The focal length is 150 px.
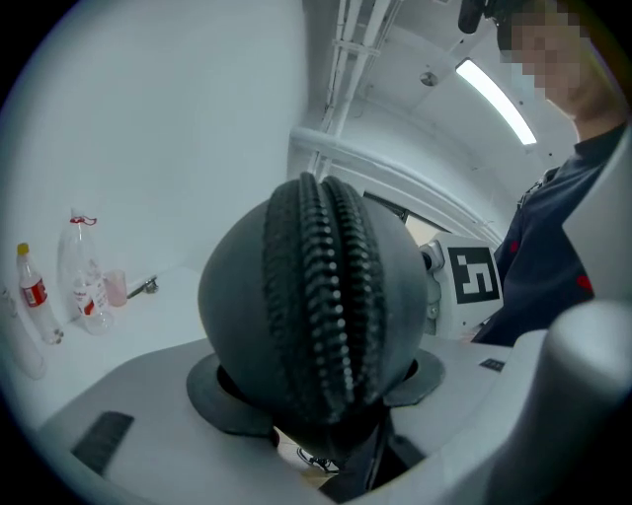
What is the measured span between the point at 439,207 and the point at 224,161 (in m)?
3.086

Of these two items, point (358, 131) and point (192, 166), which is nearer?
point (192, 166)

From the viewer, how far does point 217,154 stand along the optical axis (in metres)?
0.607

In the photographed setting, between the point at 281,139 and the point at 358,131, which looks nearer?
the point at 281,139

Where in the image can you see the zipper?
[326,296]

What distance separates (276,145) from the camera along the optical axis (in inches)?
51.22

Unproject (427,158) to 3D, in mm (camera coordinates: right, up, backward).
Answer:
(1826, 1575, -1917)

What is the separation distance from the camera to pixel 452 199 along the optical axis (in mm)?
1768

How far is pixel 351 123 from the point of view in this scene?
1727 millimetres

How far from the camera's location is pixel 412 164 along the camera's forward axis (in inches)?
76.09

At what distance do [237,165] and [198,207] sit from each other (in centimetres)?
40.2

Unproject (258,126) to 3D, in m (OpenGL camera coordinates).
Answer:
(-0.427, 0.903, -0.841)

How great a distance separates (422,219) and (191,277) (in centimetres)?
342.0

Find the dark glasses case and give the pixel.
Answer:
[237, 296]

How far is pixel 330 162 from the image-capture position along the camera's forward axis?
6.212ft

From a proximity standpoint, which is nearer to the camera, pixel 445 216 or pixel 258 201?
pixel 258 201

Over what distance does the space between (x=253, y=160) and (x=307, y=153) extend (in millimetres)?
1187

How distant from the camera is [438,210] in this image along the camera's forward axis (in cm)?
229.5

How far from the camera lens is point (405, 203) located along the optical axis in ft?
7.711
